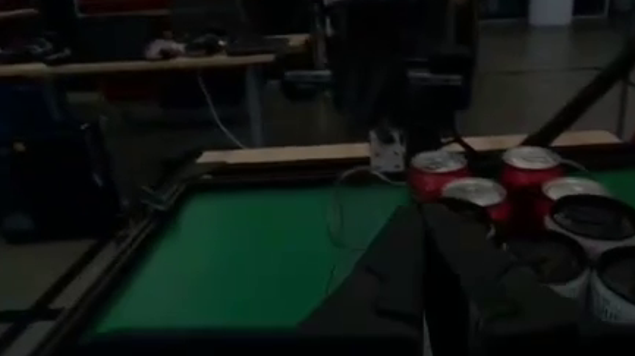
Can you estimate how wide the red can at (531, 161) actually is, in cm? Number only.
5.7

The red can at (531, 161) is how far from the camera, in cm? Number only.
46.6

